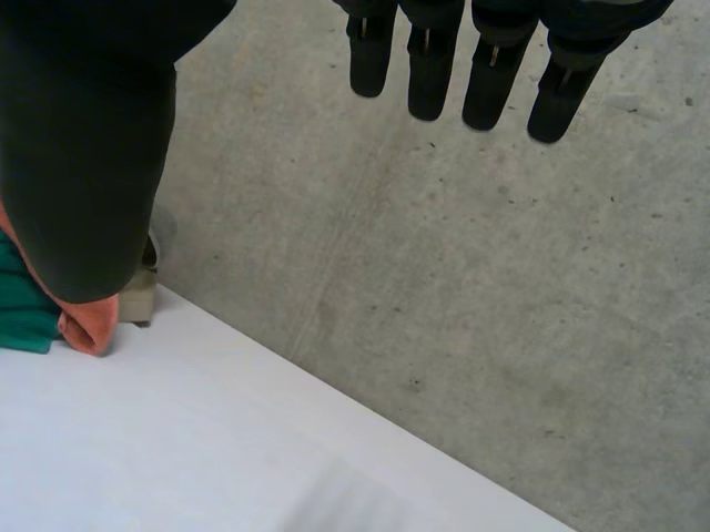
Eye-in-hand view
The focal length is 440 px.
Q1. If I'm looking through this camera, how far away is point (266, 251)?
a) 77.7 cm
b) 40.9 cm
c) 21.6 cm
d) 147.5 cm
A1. a

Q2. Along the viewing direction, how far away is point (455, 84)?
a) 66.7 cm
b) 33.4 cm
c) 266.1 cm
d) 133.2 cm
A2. a

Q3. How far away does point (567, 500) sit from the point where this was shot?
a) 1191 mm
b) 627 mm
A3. b

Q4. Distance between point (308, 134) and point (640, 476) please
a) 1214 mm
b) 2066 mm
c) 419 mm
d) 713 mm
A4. d

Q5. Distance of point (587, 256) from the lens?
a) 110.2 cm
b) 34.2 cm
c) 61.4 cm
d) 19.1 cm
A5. c

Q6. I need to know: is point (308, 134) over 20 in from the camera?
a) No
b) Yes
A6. b

